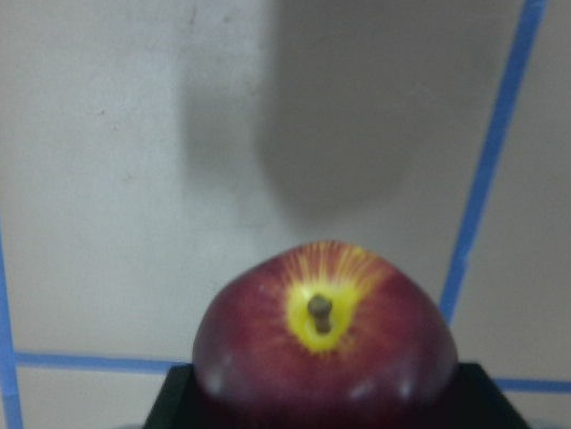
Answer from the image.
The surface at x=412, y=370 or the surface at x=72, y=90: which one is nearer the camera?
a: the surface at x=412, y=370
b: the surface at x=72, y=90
a: the surface at x=412, y=370
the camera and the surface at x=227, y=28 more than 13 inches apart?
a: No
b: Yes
a: No
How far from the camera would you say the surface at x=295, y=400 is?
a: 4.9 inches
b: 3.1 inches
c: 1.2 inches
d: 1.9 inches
a: 4.9 inches
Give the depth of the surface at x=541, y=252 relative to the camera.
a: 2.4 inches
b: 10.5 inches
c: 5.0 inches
b: 10.5 inches
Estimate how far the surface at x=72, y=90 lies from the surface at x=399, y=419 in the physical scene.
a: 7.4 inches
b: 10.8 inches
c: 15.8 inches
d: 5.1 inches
a: 7.4 inches
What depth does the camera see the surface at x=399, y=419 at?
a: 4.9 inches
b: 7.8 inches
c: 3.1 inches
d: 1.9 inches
a: 4.9 inches
